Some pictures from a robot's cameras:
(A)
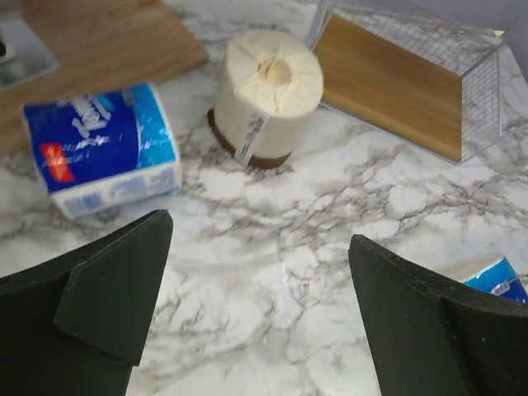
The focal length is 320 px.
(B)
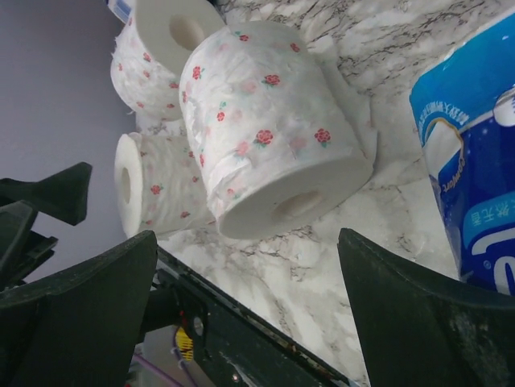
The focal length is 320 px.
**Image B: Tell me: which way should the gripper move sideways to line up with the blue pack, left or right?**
Right

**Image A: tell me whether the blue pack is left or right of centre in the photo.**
Left

